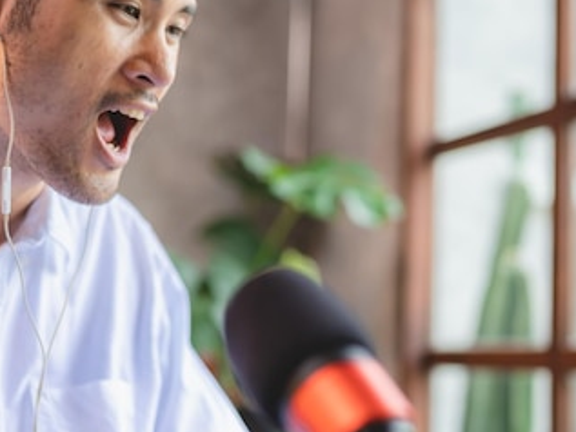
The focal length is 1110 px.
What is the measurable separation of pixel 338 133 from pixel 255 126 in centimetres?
38

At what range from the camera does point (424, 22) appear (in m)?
3.42

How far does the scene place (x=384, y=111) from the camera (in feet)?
11.6

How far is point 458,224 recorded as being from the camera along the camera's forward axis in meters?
3.34

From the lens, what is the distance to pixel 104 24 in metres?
1.15

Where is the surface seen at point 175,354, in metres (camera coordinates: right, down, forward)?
(-0.14, 0.18, 1.42)

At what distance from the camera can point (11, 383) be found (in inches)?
49.4

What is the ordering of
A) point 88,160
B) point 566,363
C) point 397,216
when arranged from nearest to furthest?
1. point 88,160
2. point 566,363
3. point 397,216

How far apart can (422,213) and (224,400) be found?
201cm

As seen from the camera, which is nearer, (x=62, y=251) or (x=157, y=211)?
(x=62, y=251)

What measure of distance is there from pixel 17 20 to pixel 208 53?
2.81 meters

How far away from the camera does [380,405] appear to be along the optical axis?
1.90 ft

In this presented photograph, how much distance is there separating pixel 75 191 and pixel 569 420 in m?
1.88

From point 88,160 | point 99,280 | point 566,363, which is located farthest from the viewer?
point 566,363

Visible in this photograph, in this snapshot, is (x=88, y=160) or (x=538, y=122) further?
(x=538, y=122)

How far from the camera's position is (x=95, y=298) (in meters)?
1.38

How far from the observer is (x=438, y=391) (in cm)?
335

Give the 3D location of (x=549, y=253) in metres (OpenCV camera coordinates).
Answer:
(0.68, 0.10, 2.87)

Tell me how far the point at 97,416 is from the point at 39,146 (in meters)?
0.32

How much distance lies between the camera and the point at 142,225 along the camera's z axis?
58.8 inches

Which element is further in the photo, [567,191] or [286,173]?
[286,173]

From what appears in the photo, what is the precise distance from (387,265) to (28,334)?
226 cm

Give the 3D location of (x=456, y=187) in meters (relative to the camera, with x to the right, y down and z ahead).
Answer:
(0.51, -0.08, 3.34)
